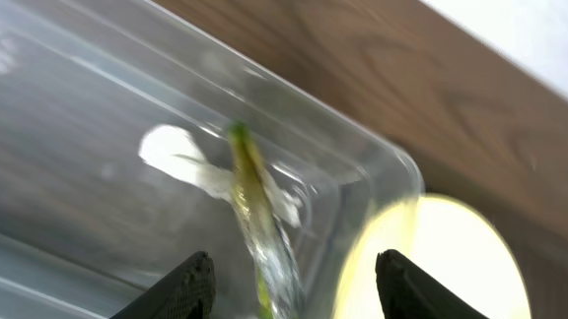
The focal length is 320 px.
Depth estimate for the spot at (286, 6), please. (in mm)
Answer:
292 millimeters
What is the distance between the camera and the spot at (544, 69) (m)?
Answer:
0.367 meters
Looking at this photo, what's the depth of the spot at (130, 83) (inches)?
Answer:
9.1 inches
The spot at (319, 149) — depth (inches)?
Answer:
10.5 inches
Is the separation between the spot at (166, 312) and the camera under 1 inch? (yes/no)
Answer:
no
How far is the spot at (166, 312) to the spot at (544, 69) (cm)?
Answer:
47.1 centimeters
